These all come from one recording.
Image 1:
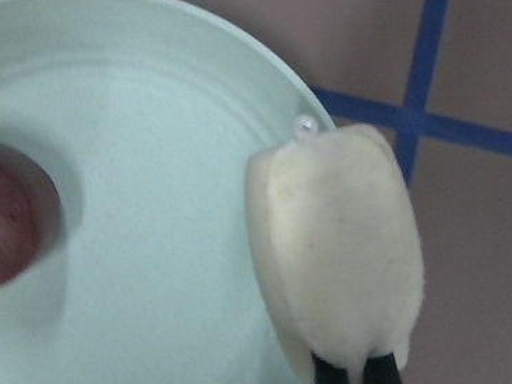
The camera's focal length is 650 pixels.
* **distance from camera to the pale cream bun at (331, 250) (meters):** 0.157
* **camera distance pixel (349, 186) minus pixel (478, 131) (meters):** -0.109
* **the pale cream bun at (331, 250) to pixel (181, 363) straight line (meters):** 0.124
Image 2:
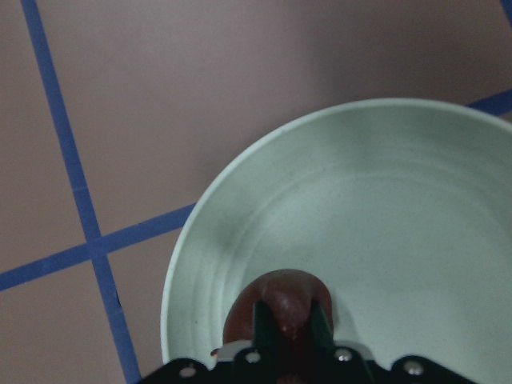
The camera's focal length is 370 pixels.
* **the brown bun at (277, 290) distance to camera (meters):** 0.153
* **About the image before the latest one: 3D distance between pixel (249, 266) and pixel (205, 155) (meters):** 0.047
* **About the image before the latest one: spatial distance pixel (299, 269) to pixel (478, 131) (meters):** 0.148
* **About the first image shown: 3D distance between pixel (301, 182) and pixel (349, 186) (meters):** 0.012
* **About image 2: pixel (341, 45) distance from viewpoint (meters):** 0.207
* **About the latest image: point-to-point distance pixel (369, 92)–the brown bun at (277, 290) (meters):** 0.120
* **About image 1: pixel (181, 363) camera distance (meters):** 0.259
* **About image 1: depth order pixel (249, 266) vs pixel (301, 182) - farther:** pixel (249, 266)
